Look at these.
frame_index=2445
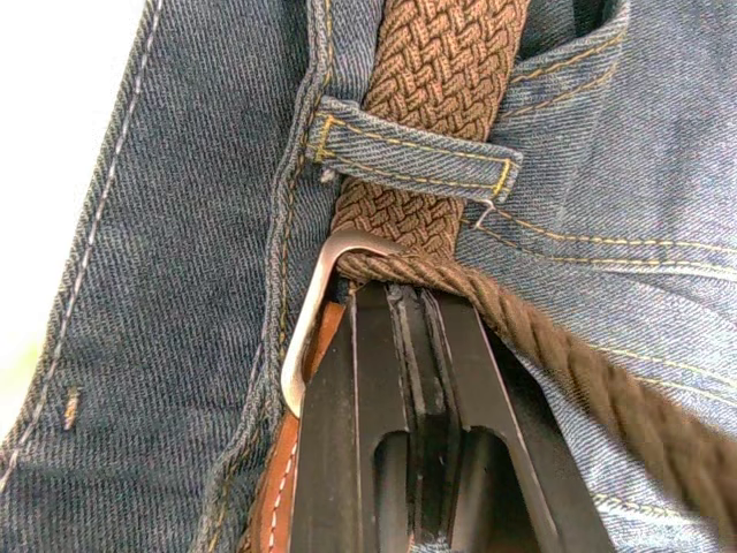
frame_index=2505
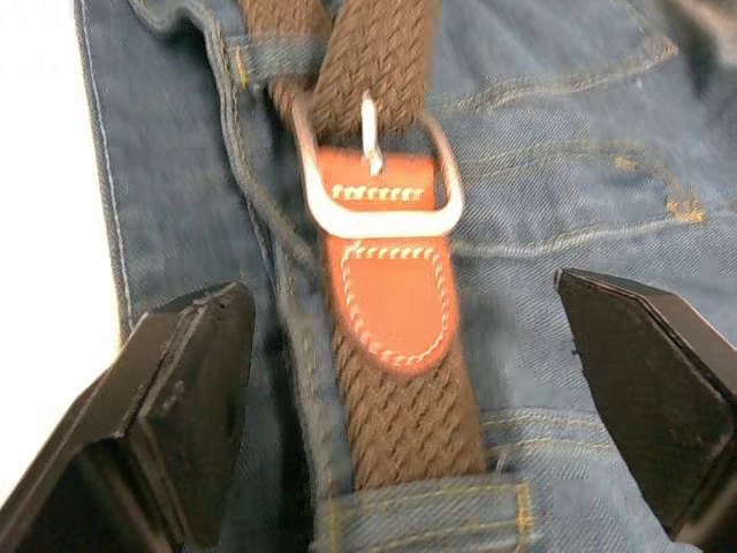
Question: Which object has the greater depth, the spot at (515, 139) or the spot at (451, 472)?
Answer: the spot at (515, 139)

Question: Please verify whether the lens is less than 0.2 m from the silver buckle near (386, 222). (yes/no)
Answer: yes

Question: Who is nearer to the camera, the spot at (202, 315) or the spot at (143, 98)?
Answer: the spot at (202, 315)

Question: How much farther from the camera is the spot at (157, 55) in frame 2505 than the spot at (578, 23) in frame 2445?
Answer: 0.034 m

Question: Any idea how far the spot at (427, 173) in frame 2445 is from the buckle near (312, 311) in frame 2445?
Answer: ~0.037 m

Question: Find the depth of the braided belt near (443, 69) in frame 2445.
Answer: ~0.095 m

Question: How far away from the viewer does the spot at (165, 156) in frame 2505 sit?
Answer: ~0.136 m

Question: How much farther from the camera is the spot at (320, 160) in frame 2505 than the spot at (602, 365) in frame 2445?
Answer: 0.049 m

